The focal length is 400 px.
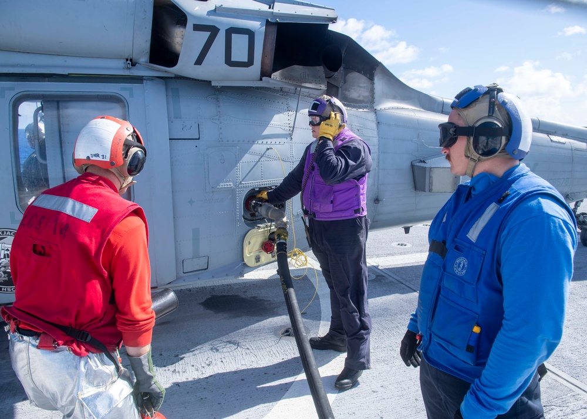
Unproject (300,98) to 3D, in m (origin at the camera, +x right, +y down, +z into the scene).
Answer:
(0.08, -1.14, 4.07)

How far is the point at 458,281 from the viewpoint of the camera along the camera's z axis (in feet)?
5.11

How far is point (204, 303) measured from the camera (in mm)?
4508

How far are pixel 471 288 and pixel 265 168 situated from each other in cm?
255

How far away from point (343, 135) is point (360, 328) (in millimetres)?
1517

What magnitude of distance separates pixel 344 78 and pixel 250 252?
224cm

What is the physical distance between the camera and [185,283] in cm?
360

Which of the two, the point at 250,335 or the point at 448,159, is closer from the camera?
the point at 448,159

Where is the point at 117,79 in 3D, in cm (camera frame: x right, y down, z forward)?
(-143, -106, 322)

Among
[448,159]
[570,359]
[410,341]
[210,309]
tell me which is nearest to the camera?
[448,159]

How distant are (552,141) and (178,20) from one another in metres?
5.31

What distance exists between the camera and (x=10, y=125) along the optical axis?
2941 mm

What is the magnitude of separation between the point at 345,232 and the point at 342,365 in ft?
3.86

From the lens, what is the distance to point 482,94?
1588 millimetres

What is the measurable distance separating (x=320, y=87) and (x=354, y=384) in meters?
2.91

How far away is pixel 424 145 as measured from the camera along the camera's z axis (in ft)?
15.9

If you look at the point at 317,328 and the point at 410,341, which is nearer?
the point at 410,341

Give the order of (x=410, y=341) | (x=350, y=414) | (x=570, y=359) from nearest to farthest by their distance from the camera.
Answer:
1. (x=410, y=341)
2. (x=350, y=414)
3. (x=570, y=359)

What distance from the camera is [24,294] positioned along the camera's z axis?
5.66 ft

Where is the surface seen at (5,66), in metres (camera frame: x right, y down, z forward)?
(-2.13, -1.06, 2.93)

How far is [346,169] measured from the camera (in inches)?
115

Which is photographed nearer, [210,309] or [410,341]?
[410,341]

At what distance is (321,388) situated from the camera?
83.5 inches
